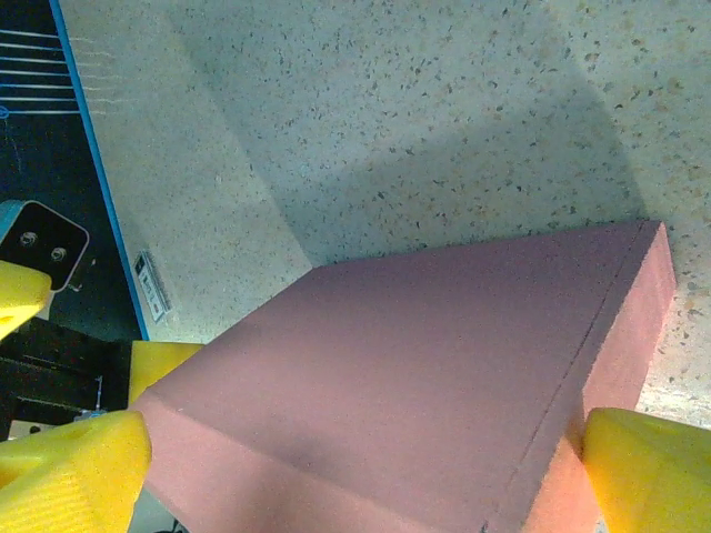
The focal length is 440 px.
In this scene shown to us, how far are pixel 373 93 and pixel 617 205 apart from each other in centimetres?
13.3

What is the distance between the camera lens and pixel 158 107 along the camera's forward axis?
43.4 centimetres

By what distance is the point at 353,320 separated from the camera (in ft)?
0.57

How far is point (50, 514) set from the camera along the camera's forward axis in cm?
6.6

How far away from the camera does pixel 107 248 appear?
2.267ft

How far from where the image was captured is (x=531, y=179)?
18.3cm

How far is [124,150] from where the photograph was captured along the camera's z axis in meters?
0.54

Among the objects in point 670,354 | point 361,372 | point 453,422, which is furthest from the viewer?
point 670,354

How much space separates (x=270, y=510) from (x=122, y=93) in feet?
1.75

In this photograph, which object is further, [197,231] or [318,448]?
[197,231]

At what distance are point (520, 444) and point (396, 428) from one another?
0.03m

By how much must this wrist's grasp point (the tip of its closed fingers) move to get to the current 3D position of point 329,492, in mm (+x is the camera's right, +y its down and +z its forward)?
(-7, 13, 1)

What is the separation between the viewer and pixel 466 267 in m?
0.18

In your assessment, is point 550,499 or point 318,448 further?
point 318,448

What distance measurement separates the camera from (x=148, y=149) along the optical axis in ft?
1.57

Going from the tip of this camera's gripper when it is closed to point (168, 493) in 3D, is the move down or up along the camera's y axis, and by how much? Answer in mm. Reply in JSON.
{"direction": "down", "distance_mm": 38}

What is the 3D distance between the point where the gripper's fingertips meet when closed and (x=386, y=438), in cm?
1.1

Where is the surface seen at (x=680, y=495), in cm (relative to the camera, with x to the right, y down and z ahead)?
(5.0, 3.4, 6.6)

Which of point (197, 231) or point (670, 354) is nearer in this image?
point (670, 354)

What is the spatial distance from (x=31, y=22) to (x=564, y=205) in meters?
0.80

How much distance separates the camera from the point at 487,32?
0.18m

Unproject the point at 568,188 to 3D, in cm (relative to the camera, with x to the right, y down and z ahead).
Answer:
(8.5, -3.3, 17.3)

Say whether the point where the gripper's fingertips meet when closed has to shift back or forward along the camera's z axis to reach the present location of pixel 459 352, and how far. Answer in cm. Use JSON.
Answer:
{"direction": "forward", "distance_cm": 2.9}

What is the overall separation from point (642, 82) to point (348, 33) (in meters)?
0.15

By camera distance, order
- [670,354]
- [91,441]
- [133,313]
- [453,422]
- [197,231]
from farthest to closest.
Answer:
1. [133,313]
2. [197,231]
3. [670,354]
4. [453,422]
5. [91,441]

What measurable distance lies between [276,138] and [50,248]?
0.15m

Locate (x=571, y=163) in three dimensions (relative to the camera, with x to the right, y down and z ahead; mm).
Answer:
(84, -42, 170)
